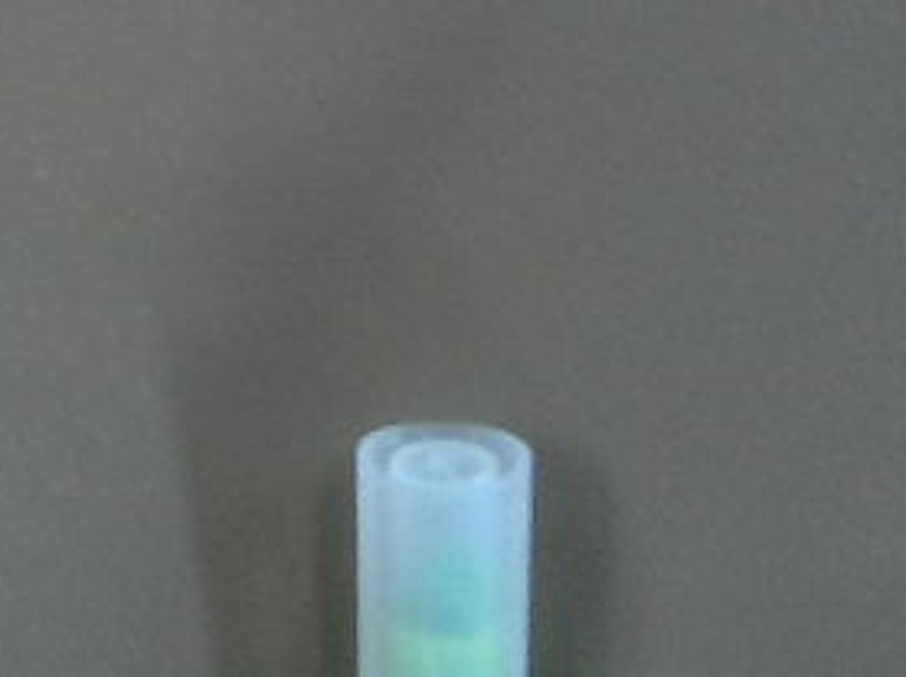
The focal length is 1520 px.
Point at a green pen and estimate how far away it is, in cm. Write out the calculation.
Location: (436, 488)
Edges: (361, 657), (524, 657)
Span in pixels = 524 − 361 = 163 px
Real span ≈ 1.5 cm
Depth = focal length × real span ÷ span in pixels = 1520 × 1.5 ÷ 163 = 14.0 cm
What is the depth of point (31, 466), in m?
0.147
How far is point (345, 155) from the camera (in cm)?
14.1
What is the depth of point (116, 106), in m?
0.140
